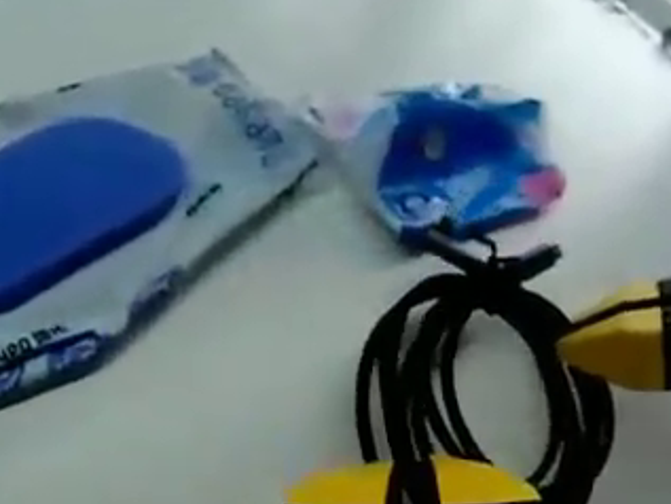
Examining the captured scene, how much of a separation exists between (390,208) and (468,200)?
0.162ft

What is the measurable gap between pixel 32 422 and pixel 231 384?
7.1 cm

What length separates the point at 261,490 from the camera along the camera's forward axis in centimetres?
12.2

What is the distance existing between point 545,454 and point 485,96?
0.729 ft

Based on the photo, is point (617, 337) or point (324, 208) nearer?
point (617, 337)

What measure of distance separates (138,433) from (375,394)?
0.263ft

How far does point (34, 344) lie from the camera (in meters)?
0.120

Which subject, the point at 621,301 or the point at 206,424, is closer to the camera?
the point at 206,424

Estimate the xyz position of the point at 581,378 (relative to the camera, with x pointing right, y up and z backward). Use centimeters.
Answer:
(10.3, -5.3, -16.4)

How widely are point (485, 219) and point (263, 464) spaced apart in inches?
5.97

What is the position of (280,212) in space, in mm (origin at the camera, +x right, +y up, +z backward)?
(-23, 16, -187)

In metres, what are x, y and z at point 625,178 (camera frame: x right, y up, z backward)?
(0.234, 0.063, -0.309)

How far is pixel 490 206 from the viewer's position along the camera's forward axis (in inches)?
8.54

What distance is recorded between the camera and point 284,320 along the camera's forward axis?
16.0 centimetres

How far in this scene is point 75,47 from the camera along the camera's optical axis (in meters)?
0.222

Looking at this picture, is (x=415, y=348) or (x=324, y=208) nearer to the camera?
(x=415, y=348)

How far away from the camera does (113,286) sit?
0.142m

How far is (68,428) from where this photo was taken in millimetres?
116

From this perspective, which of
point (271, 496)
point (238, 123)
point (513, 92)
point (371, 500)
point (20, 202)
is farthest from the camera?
point (513, 92)

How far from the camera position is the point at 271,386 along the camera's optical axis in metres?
0.144

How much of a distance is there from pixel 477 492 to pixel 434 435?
0.201 feet

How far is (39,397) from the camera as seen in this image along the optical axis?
4.63 inches

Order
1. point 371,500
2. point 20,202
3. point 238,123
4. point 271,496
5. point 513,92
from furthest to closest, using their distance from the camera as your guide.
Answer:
point 513,92 > point 238,123 > point 20,202 > point 271,496 > point 371,500
